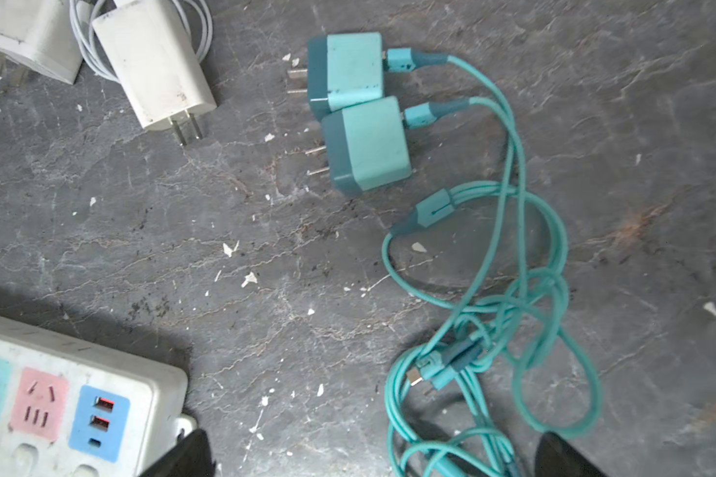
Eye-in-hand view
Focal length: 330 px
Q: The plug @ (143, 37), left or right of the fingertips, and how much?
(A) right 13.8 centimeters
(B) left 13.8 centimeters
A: (B) left 13.8 centimeters
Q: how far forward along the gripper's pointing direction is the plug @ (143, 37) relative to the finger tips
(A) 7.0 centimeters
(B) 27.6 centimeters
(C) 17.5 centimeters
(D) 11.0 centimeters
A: (C) 17.5 centimeters
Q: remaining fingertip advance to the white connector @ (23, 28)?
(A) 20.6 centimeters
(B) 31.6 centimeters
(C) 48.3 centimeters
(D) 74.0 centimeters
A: (A) 20.6 centimeters
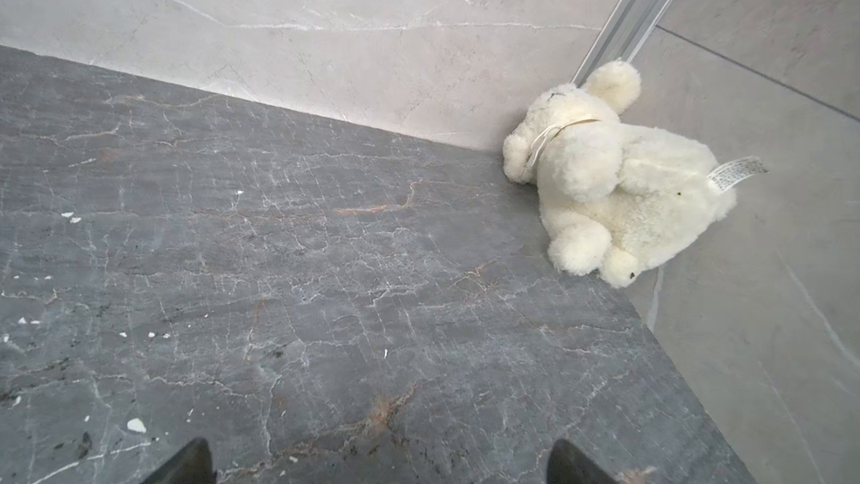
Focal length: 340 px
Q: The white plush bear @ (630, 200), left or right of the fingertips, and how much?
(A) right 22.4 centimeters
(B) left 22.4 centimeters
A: (A) right 22.4 centimeters
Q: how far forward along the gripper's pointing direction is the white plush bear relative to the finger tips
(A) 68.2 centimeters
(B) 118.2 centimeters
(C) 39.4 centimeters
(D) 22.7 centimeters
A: (D) 22.7 centimeters
